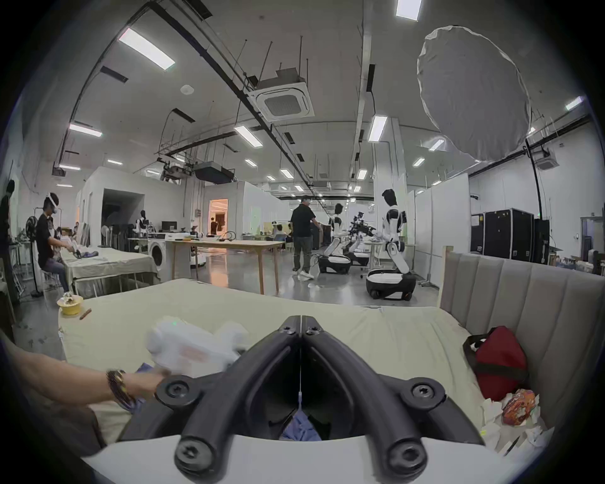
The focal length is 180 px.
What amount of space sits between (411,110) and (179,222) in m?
10.10

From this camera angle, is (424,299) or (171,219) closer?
(424,299)

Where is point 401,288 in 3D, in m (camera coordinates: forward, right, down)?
(2.076, 1.302, 0.610)

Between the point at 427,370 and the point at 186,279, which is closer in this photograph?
the point at 427,370

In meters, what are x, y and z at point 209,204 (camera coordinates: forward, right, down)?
(7.487, -4.337, -1.745)

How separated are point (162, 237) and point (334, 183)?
8513 mm

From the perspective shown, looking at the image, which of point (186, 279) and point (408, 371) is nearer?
point (408, 371)

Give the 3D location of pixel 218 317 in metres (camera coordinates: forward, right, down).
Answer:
(0.765, -0.414, 0.371)

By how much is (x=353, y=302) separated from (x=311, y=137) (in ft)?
23.50

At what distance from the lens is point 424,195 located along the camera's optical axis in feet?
9.52

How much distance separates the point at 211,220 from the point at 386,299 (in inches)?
307.81

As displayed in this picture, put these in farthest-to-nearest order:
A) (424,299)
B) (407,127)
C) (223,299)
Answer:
(407,127)
(424,299)
(223,299)

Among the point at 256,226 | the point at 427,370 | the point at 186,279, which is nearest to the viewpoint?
the point at 427,370

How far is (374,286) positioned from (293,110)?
340.9 centimetres

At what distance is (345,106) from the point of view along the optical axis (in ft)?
15.42

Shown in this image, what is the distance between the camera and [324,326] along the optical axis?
0.75 m

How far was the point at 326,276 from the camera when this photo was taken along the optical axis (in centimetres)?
369.6

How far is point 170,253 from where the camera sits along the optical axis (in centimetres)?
232.2

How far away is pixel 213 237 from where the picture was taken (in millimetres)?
2512

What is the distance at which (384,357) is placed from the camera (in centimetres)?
49.0

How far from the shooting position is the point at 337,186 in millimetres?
8932

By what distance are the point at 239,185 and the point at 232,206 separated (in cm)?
95.8

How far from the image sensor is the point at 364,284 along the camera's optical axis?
3.02 m
